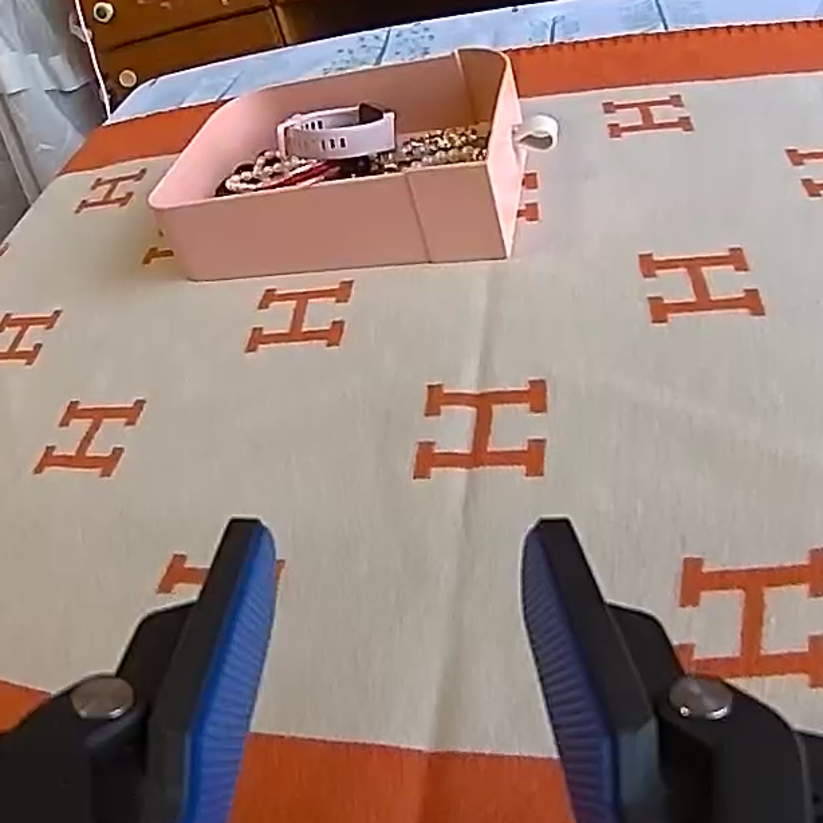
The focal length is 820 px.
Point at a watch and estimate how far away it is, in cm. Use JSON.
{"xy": [338, 136], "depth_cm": 40.4}
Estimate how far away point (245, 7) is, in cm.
116.4
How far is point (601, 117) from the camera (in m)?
0.43
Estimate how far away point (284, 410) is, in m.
0.32
